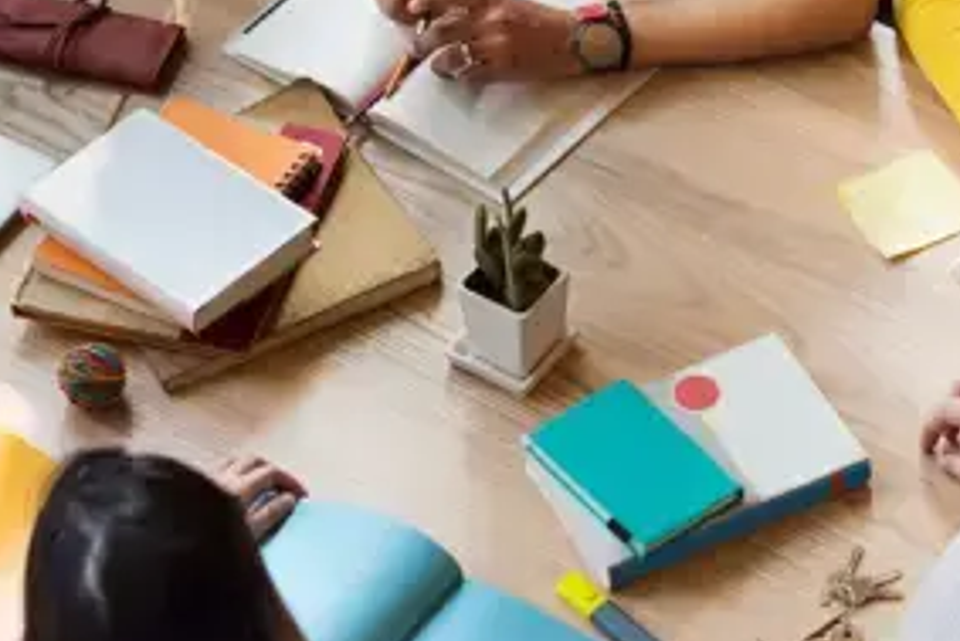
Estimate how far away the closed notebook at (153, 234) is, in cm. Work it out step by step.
Edges: (73, 154), (266, 288)
Actual span: about 20.7 cm
Apparent span = sqrt((266 - 73)^2 + (288 - 154)^2) = 235 px
Focal length: about 3050 px
Depth = focal length * actual span / apparent span = 3050 * 20.7 / 235 = 268.7 cm
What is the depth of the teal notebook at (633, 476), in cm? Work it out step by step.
Edges: (569, 405), (696, 527)
Actual span: about 14.2 cm
Apparent span = sqrt((696 - 569)^2 + (527 - 405)^2) = 176 px
Depth = focal length * actual span / apparent span = 3050 * 14.2 / 176 = 246.1 cm
